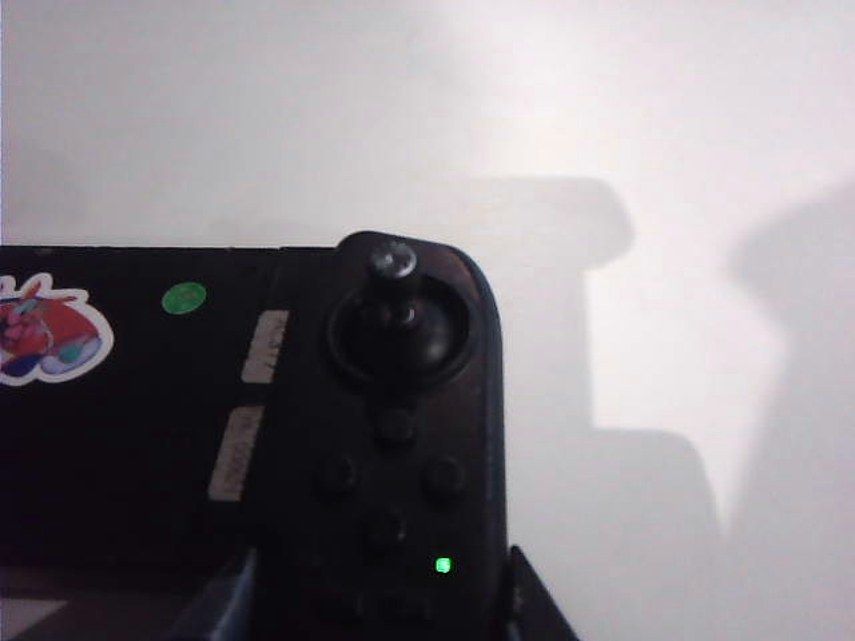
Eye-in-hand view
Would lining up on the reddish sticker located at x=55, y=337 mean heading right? No.
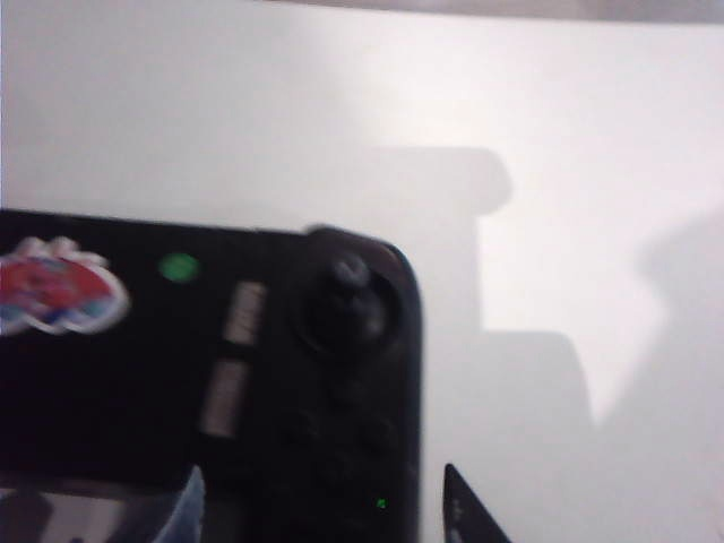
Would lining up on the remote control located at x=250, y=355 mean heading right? No.
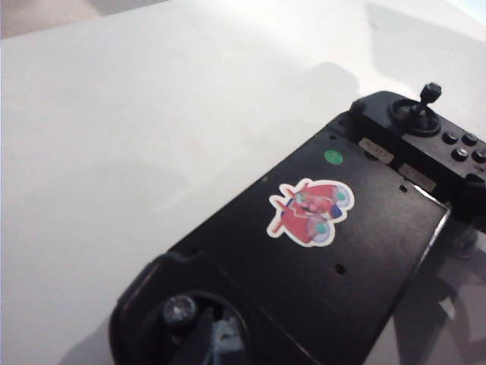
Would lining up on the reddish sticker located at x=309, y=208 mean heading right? Yes.
